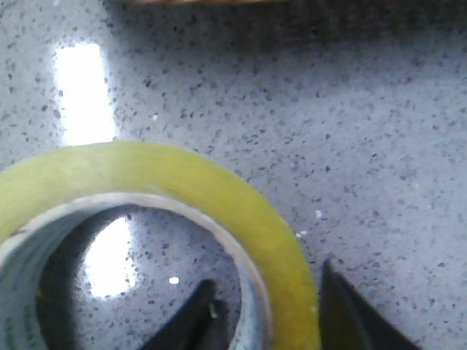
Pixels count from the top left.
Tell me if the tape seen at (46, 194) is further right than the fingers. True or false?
false
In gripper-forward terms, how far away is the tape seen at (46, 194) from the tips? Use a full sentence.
Only counting the approach direction, the tape seen at (46, 194) is forward of the fingertip plane by 0.007m.
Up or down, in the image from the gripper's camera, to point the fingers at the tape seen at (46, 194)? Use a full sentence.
In the camera picture, the jaws need to travel toward the tape seen at (46, 194) by going up.
